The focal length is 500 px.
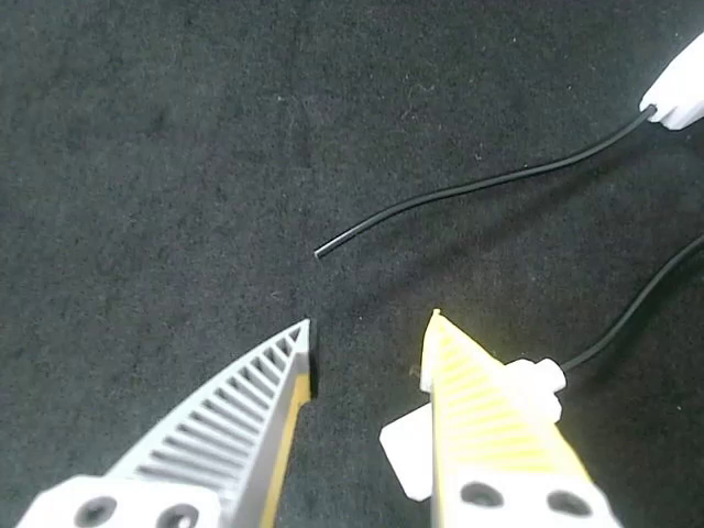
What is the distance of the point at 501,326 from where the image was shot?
0.167 metres

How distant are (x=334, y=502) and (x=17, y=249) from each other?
151 millimetres

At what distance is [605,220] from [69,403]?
19.6cm

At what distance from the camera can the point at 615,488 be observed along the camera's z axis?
150 millimetres

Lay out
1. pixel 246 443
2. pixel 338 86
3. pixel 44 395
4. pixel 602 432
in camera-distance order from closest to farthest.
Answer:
1. pixel 246 443
2. pixel 602 432
3. pixel 44 395
4. pixel 338 86

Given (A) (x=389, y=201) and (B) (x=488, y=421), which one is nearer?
(B) (x=488, y=421)

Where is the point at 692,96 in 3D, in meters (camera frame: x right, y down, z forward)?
(0.117, -0.054, 0.166)

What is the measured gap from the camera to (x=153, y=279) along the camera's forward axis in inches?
7.27

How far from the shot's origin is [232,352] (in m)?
0.173

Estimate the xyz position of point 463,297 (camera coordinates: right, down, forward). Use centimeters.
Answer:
(4.2, 1.4, 17.1)

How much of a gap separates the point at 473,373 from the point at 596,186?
0.354ft

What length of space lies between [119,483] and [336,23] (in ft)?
0.640

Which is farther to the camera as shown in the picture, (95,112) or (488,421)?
(95,112)

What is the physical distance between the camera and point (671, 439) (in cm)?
15.2

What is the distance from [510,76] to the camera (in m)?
0.197

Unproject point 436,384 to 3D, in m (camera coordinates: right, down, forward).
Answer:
(0.021, 0.027, 0.107)

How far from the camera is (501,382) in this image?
0.340 ft

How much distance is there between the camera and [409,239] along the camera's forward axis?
0.180 meters

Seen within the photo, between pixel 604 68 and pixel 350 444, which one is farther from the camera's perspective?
pixel 604 68

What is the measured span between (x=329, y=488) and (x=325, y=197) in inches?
3.93

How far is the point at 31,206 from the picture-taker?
200 mm

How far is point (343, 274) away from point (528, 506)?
4.47 inches

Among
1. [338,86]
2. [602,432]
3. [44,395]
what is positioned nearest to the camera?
[602,432]
